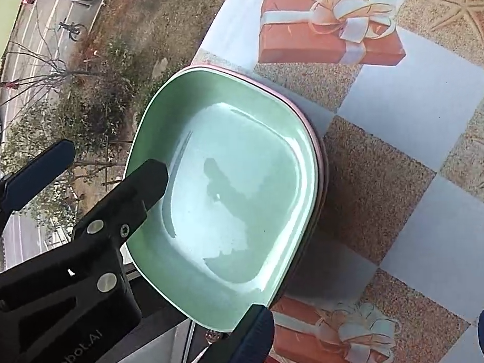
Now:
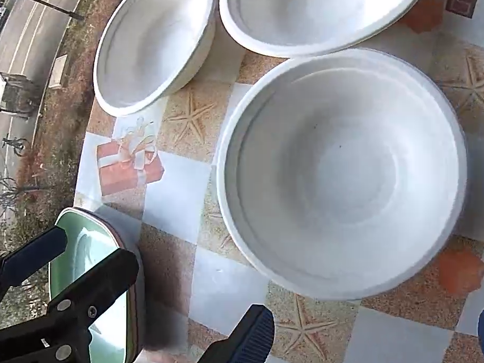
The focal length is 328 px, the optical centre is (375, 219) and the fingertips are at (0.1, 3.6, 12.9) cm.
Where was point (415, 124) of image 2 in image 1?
out of view
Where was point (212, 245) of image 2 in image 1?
[465, 180]
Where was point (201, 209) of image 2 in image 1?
[464, 128]
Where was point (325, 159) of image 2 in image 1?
out of view
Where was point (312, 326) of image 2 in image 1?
out of view
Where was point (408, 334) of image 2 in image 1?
out of view
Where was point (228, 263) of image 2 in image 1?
[480, 210]
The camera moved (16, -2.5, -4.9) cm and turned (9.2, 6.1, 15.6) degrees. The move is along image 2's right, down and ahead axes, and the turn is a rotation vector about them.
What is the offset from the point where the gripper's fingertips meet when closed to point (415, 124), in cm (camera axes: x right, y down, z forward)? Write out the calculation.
Match in image 1: out of view, so can't triangulate
Depth: about 18.7 cm
Right of the camera: about 2.4 cm
Down from the camera: about -5.6 cm
From the fingertips = (right, down, depth) - fingertips = (2.4, -5.6, 18.7) - (0.1, 3.6, 12.9) = (2.3, -9.2, 5.8) cm
Between the fingers? no
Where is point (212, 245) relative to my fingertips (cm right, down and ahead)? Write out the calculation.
Match in image 1: (465, 180)
Lens distortion: too large to triangulate
Depth: about 23.7 cm
Right of the camera: about -13.0 cm
Down from the camera: about 2.1 cm
From the fingertips = (right, down, depth) - fingertips = (-13.0, 2.1, 23.7) - (0.1, 3.6, 12.9) = (-13.1, -1.5, 10.8) cm
Between the fingers? no
